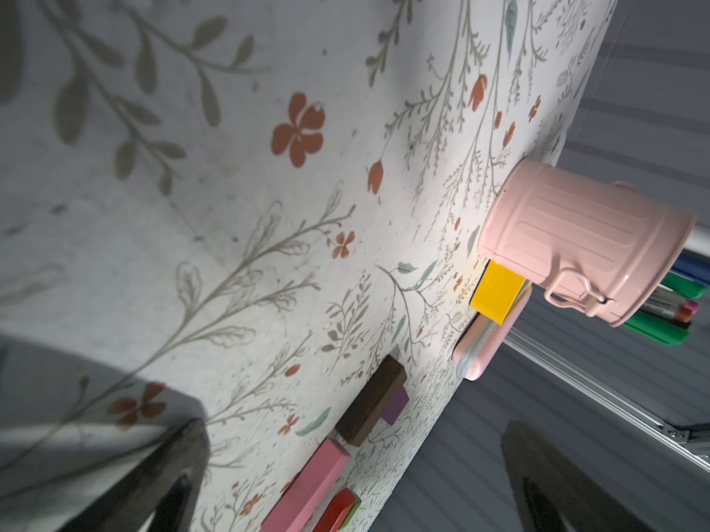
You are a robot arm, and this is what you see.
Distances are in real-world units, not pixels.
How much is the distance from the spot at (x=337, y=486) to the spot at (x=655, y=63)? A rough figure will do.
As the crow flies, the spot at (x=337, y=486) to the spot at (x=655, y=63) is 50 centimetres.

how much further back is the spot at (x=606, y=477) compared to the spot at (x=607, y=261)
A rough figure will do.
The depth of the spot at (x=606, y=477) exceeds that of the spot at (x=607, y=261) by 48 centimetres.

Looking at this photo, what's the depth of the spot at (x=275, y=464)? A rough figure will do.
Measured from the camera, the spot at (x=275, y=464) is 16 centimetres away.

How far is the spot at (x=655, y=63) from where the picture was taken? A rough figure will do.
In this image, the depth of the spot at (x=655, y=63) is roughly 29 centimetres.

